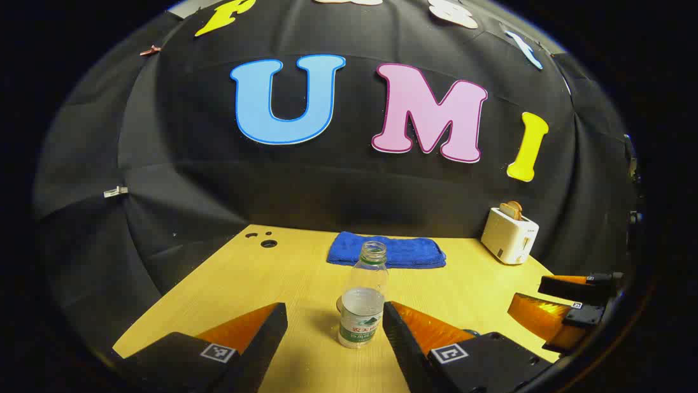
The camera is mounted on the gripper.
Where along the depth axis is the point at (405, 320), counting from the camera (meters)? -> around 0.111 m
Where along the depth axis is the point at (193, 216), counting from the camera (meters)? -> around 0.576 m
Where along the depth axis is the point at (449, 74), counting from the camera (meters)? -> around 0.463 m
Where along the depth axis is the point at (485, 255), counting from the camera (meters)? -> around 0.586 m
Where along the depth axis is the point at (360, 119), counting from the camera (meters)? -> around 0.520 m
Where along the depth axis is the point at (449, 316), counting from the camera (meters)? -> around 0.322 m
